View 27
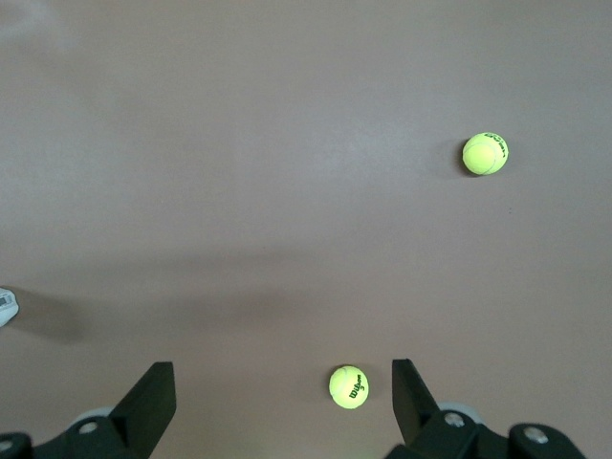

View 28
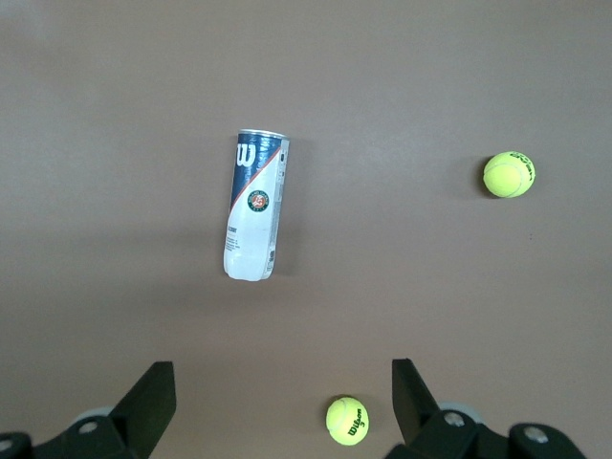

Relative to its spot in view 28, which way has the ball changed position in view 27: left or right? Left.
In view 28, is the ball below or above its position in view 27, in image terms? Above.
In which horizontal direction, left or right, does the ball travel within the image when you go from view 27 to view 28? Right.
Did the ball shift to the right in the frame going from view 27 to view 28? Yes.
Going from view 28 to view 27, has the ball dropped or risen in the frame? Dropped.
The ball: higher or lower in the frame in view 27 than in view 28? Lower.
